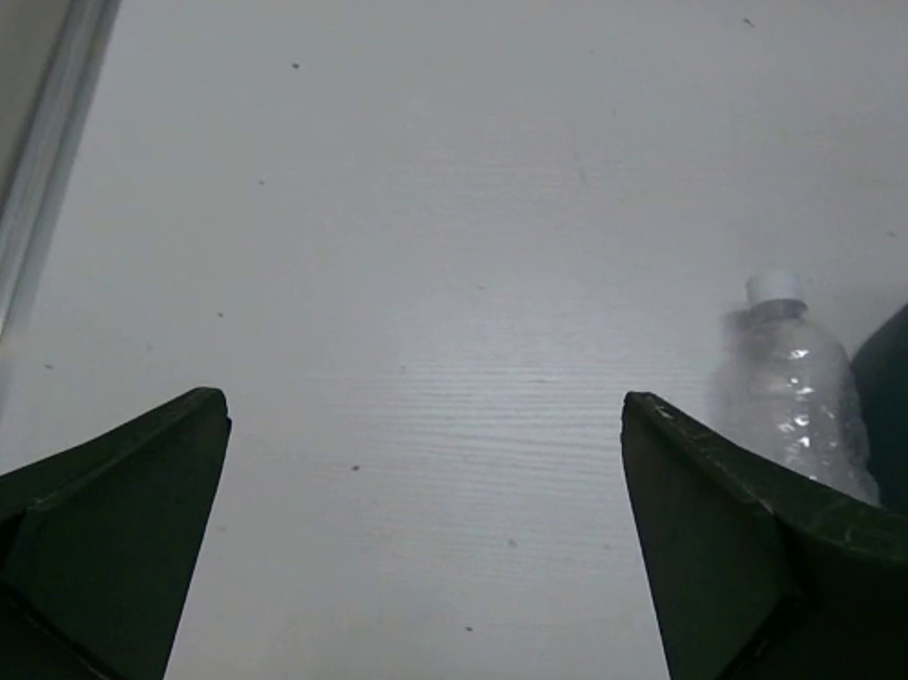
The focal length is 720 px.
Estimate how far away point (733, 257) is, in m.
0.473
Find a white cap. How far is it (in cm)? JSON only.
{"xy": [770, 285], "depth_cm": 42.1}
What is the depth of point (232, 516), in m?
0.422
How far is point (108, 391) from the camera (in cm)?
45.6
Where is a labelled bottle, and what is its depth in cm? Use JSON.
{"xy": [794, 407], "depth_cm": 39.9}
